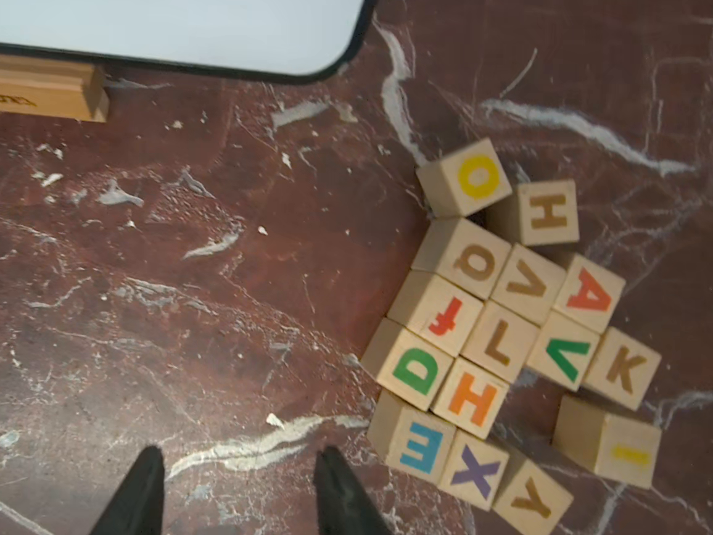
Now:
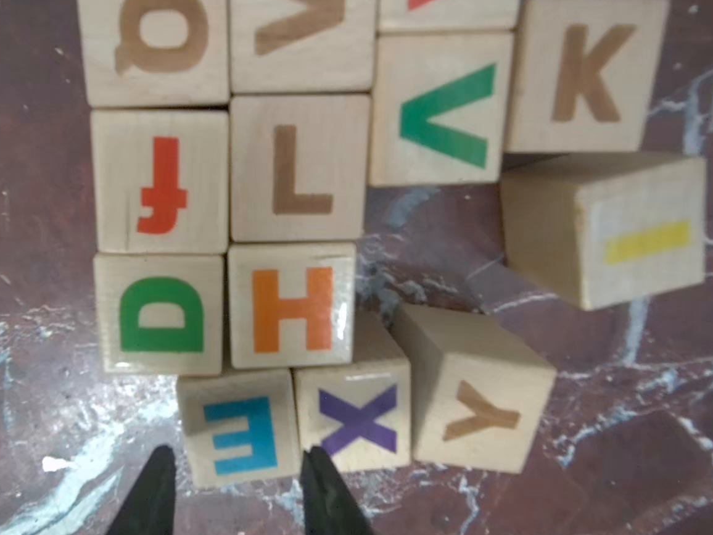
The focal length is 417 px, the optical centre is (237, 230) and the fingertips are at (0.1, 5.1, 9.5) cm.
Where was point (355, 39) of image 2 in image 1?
[543, 305]
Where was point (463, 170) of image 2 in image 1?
[565, 378]
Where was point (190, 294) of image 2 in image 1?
[434, 366]
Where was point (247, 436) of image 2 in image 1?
[424, 449]
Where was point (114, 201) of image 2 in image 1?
[425, 311]
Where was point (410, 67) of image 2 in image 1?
[558, 327]
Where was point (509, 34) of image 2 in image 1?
[599, 336]
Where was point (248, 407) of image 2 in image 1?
[431, 434]
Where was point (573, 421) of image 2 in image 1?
out of view
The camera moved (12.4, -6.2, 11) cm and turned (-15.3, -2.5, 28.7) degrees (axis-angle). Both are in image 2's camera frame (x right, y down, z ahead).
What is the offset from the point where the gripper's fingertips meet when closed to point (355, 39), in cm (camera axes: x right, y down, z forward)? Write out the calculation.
Same point in image 1: (543, 305)
Lens distortion: small
Corrected for the turn = (543, 305) rotated by (15.3, 2.5, -28.7) degrees = (554, 26)
Shift in x = 554 - 355 = 199 px
Pixels from centre = 554 - 237 = 317 px
Depth = (focal length * move right - pixels from centre * move ahead) / shift = (417 * 12.4 - 317 * 11) / 199 = (5170.8 - 3487) / 199 = 1683.8 / 199 = 8.5 cm
Right of the camera ~ 2.4 cm
Down from the camera ~ -3.6 cm
Offset = (right, down, depth) - fingertips = (2.4, -3.6, 8.5) - (0.1, 5.1, 9.5) = (2.3, -8.7, -1.0) cm
If I closed now, would that point be between the fingertips? no
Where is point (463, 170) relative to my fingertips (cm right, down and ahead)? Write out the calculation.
Same point in image 1: (565, 378)
Lens distortion: small
Corrected for the turn = (565, 378) rotated by (15.3, 2.5, -28.7) degrees = (598, 86)
Shift in x = 598 - 463 = 135 px
Pixels from centre = 598 - 237 = 361 px
Depth = (focal length * move right - pixels from centre * move ahead) / shift = (417 * 12.4 - 361 * 11) / 135 = (5170.8 - 3971) / 135 = 1199.8 / 135 = 8.9 cm
Right of the camera = (x - centre x) * depth / focal length = (463 - 237) * 8.9 / 417 = 4.8 cm
Down from the camera = (y - centre y) * depth / focal length = (170 - 230) * 8.9 / 417 = -1.3 cm
Offset = (right, down, depth) - fingertips = (4.8, -1.3, 8.9) - (0.1, 5.1, 9.5) = (4.7, -6.4, -0.6) cm
If I closed now, would that point be between the fingertips? no
